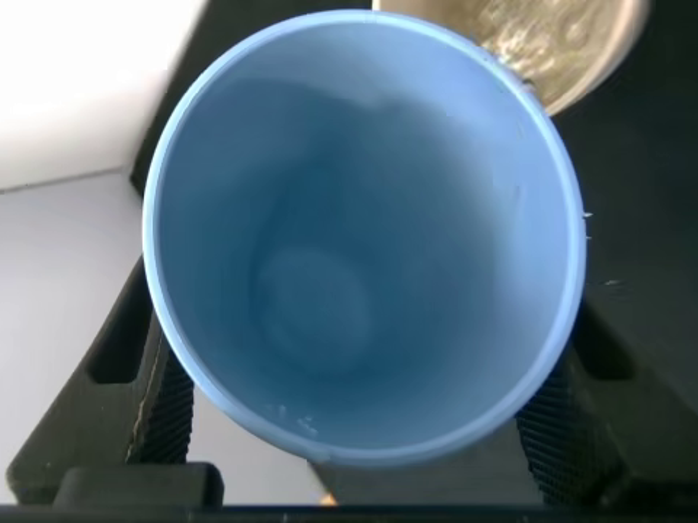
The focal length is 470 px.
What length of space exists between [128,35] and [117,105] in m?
0.079

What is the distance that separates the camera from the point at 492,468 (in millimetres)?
320

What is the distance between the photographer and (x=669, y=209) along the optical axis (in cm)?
22.5

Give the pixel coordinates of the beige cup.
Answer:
[563, 42]

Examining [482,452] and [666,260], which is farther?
[482,452]

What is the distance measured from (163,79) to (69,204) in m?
0.162

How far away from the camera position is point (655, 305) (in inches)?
9.38

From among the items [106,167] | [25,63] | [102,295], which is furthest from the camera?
[106,167]

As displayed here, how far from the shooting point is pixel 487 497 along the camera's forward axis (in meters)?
0.327

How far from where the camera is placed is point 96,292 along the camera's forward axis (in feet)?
1.371

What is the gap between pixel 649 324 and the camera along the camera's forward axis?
242 mm

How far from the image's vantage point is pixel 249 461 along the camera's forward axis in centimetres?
43.0

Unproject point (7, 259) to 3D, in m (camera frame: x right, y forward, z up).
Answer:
(-0.307, 0.390, 0.002)

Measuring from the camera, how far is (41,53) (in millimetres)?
309

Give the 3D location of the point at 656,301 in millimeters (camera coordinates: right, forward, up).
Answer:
(144, 237, -19)

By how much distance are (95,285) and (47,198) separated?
10.5cm

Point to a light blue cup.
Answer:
(361, 238)

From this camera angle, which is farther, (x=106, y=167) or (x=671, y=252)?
(x=106, y=167)

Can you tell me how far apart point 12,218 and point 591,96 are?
464mm
